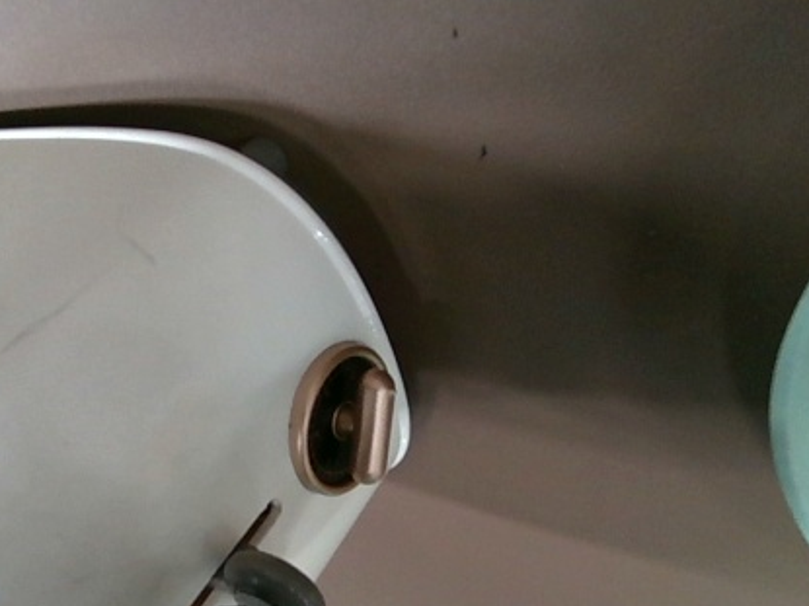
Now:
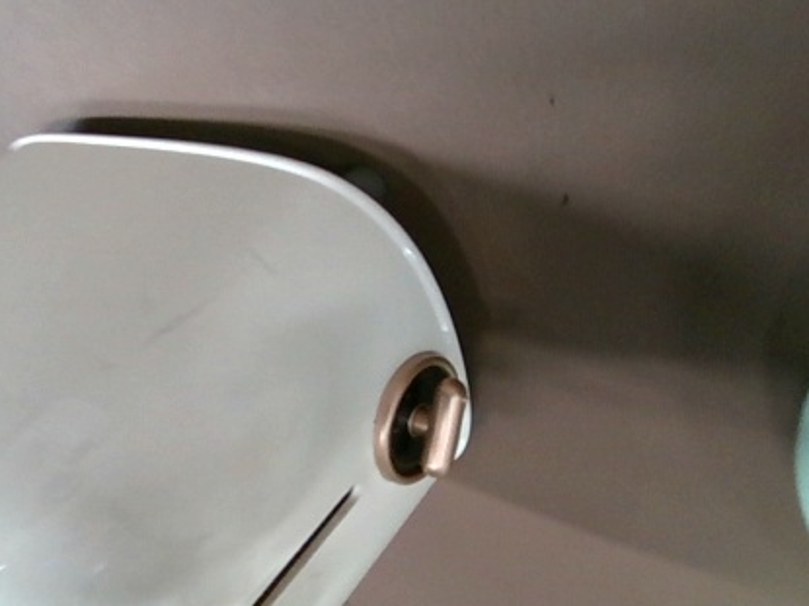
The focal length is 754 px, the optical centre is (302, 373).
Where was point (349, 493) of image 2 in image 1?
[270, 507]
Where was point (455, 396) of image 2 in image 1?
[381, 389]
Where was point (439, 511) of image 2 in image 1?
[388, 518]
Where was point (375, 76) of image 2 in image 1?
[259, 29]
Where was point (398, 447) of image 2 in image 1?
[322, 452]
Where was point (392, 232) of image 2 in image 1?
[294, 206]
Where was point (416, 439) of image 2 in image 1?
[343, 441]
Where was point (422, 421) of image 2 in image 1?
[347, 421]
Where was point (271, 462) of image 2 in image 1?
[162, 481]
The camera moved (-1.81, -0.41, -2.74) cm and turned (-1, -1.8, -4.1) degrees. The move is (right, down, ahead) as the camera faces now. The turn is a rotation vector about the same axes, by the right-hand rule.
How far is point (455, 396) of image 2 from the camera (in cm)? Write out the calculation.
Same point in image 1: (381, 389)
Lens distortion: small
Corrected for the turn = (381, 389) rotated by (1, 1.8, 4.1) degrees = (404, 382)
Disparity in x = 404 - 455 = -51 px
Pixels from centre = 404 - 302 = 102 px
Depth = (focal length × move right - pixels from centre × move ahead) / disparity = (754 × (-1.81) - 102 × (-2.74)) / (-51) = (-1364.74 - (-279.48)) / (-51) = -1085.26 / (-51) = 21.3 cm
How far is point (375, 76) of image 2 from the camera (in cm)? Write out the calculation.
Same point in image 1: (259, 29)
Lens distortion: small
Corrected for the turn = (259, 29) rotated by (1, 1.8, 4.1) degrees = (308, 12)
Disparity in x = 308 - 375 = -67 px
Pixels from centre = 308 - 302 = 6 px
Depth = (focal length × move right - pixels from centre × move ahead) / disparity = (754 × (-1.81) - 6 × (-2.74)) / (-67) = (-1364.74 - (-16.44)) / (-67) = -1348.3 / (-67) = 20.1 cm
